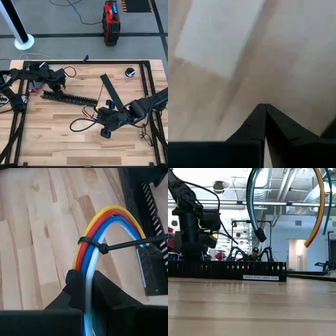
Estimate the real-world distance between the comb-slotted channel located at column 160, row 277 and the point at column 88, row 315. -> It comes to 289 mm.
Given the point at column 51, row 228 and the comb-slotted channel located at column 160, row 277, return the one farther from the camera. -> The point at column 51, row 228 is the more distant one.
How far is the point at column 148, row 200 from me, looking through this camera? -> 395 mm or so.
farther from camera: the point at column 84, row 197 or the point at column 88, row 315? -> That's the point at column 84, row 197.
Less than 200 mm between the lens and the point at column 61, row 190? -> no
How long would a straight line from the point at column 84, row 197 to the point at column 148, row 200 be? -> My estimate is 169 mm.
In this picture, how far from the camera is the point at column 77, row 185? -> Somewhere near 454 mm.
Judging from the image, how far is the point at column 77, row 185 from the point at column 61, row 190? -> Close to 49 mm.
